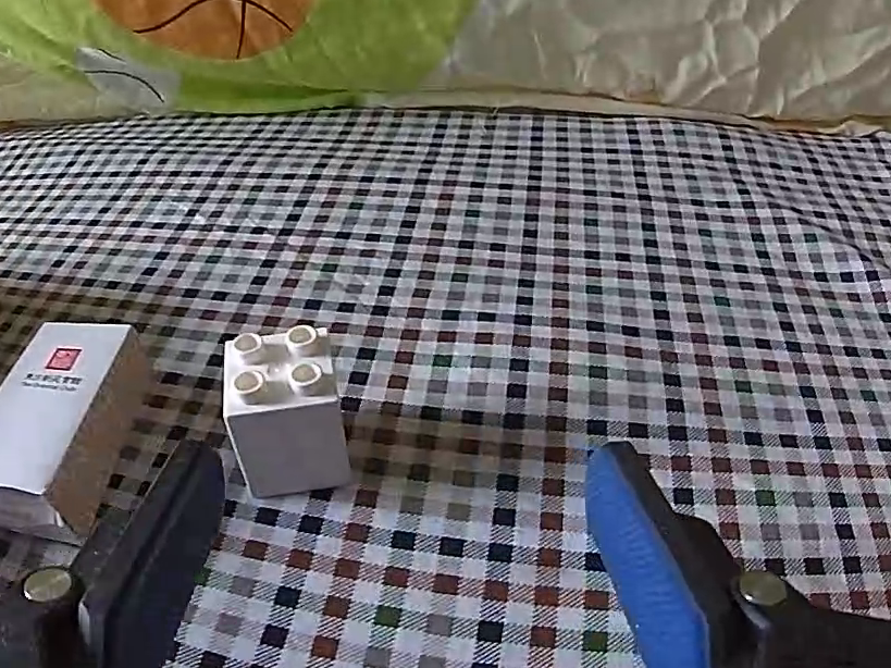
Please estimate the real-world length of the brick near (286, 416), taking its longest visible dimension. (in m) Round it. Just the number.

0.05

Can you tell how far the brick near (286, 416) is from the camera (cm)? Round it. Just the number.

17

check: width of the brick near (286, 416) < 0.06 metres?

yes

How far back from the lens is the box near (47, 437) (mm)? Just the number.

177

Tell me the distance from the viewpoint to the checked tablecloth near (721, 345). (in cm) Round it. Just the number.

23

